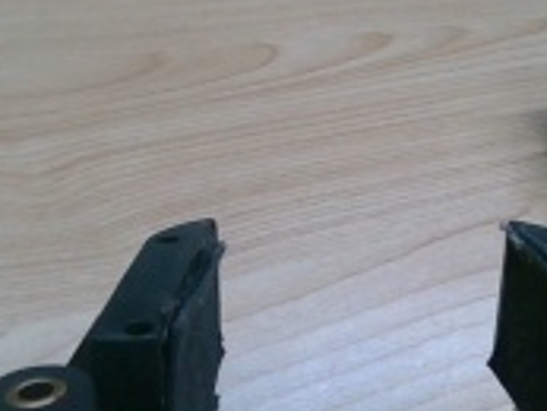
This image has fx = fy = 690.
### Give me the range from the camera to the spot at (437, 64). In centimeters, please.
It's 26 cm away.

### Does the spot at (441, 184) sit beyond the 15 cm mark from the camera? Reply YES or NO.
YES

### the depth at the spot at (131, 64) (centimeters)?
Close to 23 cm.

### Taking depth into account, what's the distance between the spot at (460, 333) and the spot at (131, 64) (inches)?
5 in

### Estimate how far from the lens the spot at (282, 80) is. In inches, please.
Somewhere near 9 in.

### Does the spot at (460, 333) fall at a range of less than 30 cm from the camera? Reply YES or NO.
YES

